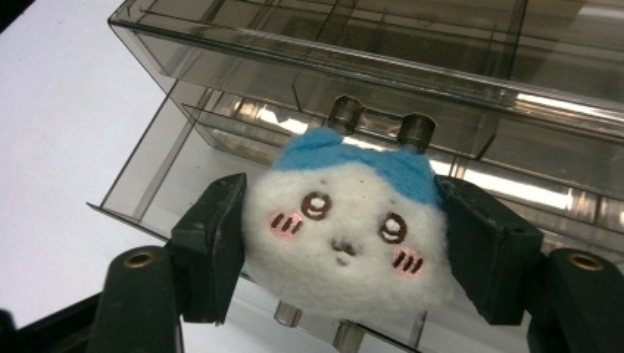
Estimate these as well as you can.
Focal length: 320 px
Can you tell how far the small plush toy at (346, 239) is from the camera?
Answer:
The small plush toy at (346, 239) appears at a camera distance of 2.8 inches.
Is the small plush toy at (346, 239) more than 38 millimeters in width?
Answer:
Yes
